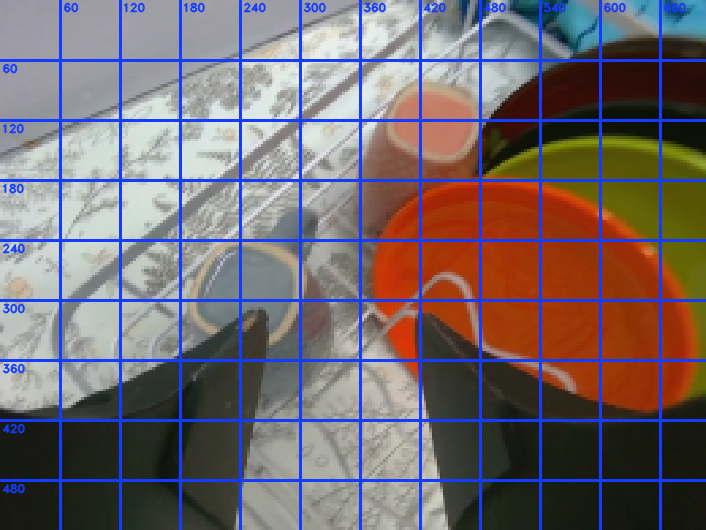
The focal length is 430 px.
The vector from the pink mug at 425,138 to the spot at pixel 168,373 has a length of 15 cm.
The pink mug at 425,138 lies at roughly 20 cm from the camera.
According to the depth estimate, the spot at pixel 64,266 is 28 cm from the camera.
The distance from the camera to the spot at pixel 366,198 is 23 cm.
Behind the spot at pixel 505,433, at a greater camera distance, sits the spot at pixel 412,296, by 17 cm.
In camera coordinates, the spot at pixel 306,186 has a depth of 31 cm.
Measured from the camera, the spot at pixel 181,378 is 9 cm away.
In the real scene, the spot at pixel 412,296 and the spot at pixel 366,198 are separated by 6 cm, point to point.
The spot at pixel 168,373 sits 9 cm from the camera.
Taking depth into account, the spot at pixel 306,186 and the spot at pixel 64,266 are 17 cm apart.
